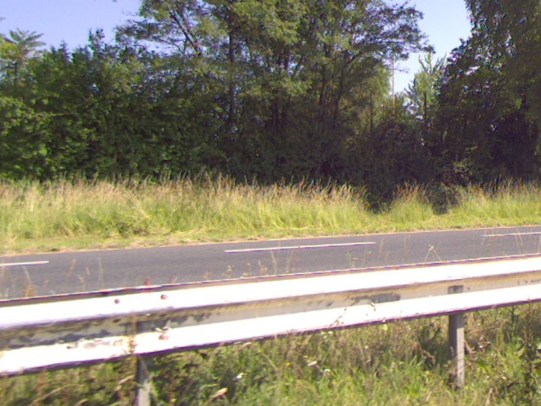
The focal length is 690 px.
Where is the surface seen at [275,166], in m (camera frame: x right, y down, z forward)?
(0.25, -1.40, 28.16)

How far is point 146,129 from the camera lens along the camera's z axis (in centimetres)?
2581

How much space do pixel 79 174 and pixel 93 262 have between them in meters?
12.4

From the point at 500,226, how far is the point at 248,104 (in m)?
11.9

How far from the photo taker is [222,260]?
46.1ft

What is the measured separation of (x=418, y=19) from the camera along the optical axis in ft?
85.9

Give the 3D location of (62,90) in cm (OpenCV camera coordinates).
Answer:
(-658, -358, 2417)

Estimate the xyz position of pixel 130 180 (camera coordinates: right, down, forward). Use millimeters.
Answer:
(-4680, -819, 25396)

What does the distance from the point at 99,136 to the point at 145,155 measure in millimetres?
1697

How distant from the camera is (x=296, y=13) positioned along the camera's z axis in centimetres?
2422

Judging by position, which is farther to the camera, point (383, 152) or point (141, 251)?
point (383, 152)

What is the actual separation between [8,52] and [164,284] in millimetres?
22454

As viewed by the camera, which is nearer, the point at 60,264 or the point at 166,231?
the point at 60,264

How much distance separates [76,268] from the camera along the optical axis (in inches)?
558

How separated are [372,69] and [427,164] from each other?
22.6 feet

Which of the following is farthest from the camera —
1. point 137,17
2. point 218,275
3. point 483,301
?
point 137,17

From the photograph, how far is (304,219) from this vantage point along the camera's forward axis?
18493mm

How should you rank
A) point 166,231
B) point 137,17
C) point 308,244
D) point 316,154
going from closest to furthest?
point 308,244, point 166,231, point 137,17, point 316,154

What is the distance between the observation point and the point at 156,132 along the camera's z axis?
25.4 meters

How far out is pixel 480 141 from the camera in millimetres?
31622

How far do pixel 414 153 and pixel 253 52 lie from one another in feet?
33.7

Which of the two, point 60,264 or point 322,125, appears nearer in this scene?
point 60,264

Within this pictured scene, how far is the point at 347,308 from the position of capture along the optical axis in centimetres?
404
